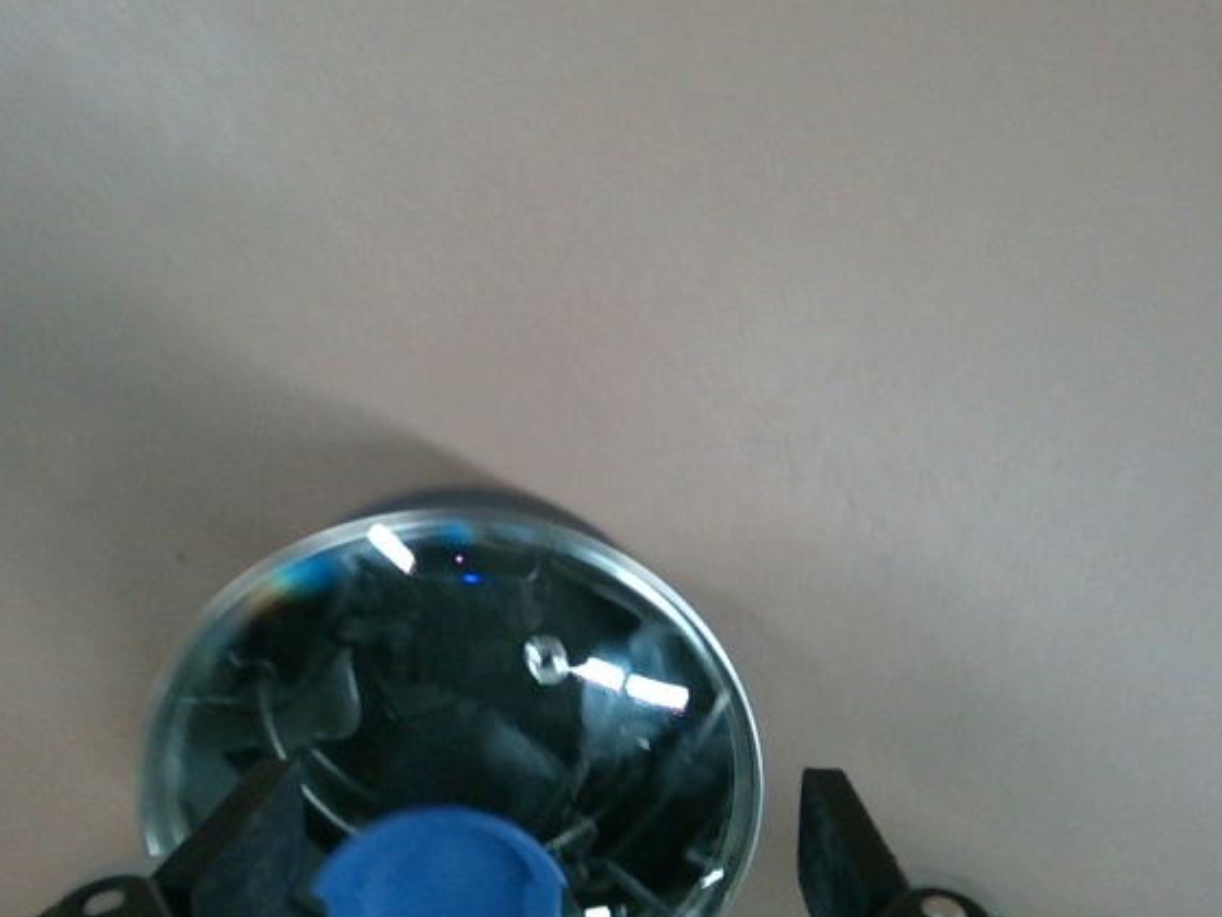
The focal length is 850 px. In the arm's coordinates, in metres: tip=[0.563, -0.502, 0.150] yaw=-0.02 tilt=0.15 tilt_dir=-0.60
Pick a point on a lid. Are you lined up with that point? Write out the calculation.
Lid: at (471, 656)
Spot straight below the gripper: (534, 658)
Offset right in the picture ≈ -0.018 m
Offset up in the picture ≈ 0.001 m
Picture right, in the arm's axes = (cos(yaw), sin(yaw)) = (cos(-0.02), sin(-0.02)) = (1.000, -0.020)
Picture up, in the arm's axes = (-sin(yaw), cos(yaw)) = (0.020, 1.000)
Move = offset right × picture right + offset up × picture up = -0.018 × (1.000, -0.020) + 0.001 × (0.020, 1.000) = (-0.018, 0.001) m
New position = tip + move = (0.563, -0.502) + (-0.018, 0.001) = (0.545, -0.501) m
Length of the move = √((-0.018)² + 0.001²) = 0.018 m
Lined up (within 0.02 m)? 0.018 < 0.02, so yes
